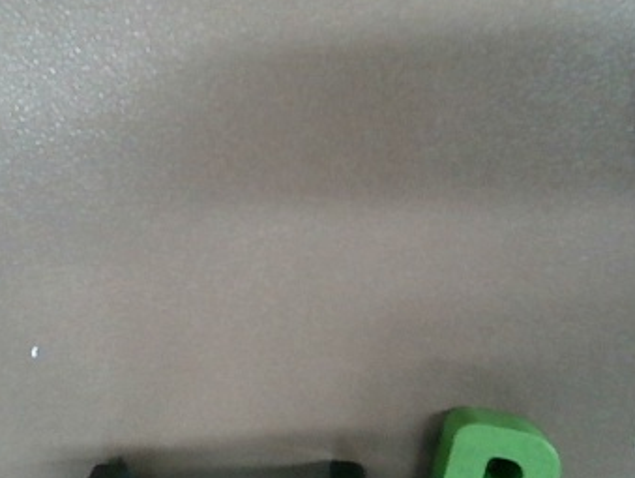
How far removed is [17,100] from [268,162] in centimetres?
5.1

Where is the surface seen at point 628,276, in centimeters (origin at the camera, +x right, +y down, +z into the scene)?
(6.1, 0.7, 14.5)

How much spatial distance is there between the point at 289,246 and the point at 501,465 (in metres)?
0.063

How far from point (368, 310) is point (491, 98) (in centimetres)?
4.7

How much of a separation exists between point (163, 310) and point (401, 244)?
5.0cm

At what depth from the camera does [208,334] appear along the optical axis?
0.148 m

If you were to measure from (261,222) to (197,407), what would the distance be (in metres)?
0.042

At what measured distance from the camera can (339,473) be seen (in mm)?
152

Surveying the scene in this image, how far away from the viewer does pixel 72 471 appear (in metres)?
0.153

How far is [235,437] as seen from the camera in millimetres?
152

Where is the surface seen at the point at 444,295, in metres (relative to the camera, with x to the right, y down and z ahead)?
(0.025, 0.011, 0.146)

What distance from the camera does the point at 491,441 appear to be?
0.470ft

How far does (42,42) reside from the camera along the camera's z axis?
0.137 meters

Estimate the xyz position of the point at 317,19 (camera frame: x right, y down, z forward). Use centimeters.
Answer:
(0.0, -4.1, 13.6)

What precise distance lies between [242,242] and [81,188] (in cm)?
3.4

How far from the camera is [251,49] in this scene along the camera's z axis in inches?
5.40

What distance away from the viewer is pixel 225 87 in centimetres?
13.8

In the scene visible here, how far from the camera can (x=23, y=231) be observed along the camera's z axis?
0.143m
